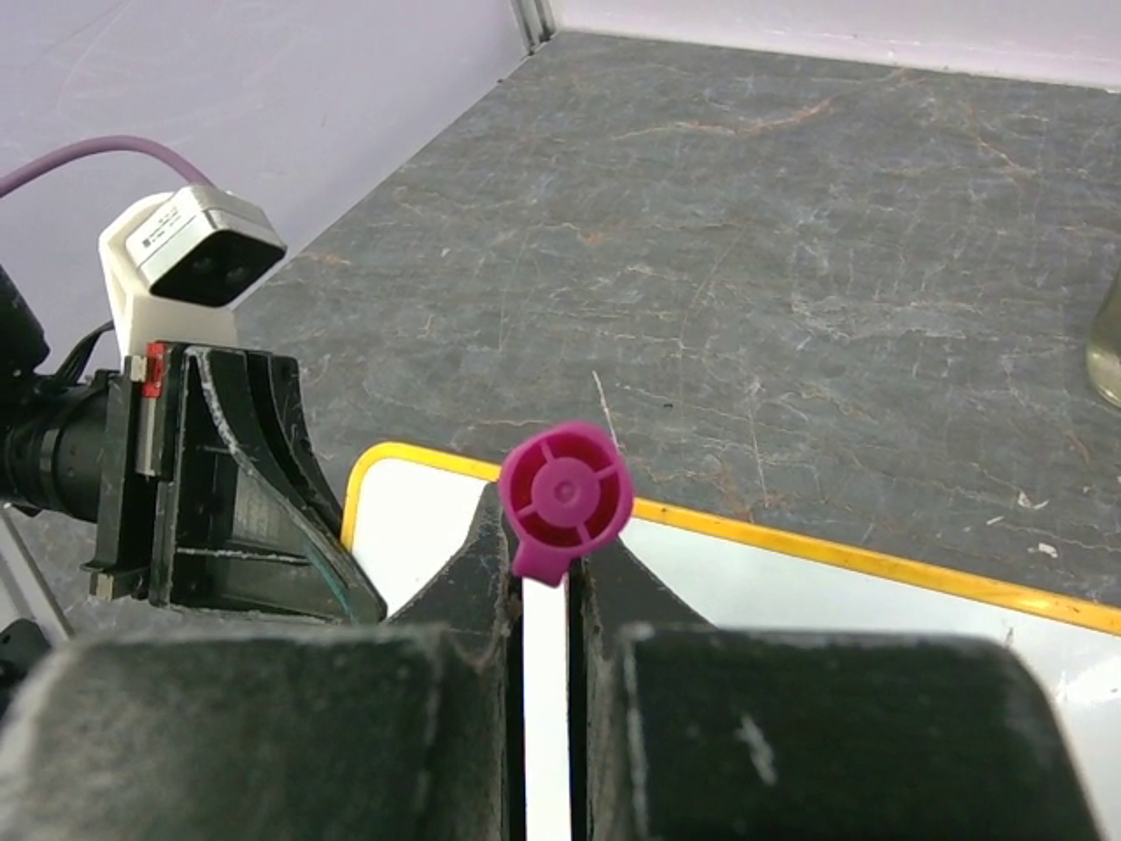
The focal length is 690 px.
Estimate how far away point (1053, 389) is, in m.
0.345
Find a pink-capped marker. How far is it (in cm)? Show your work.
Location: (566, 489)
Opposite edges: (506, 514), (632, 491)
Size in the image = √((632 − 506)² + (514 − 491)²) = 128 px
True size ≈ 1.6 cm
Distance = focal length × true size ÷ size in the image = 690 × 1.6 ÷ 128 = 8.6 cm
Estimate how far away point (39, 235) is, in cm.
54.0
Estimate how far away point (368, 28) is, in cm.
66.8
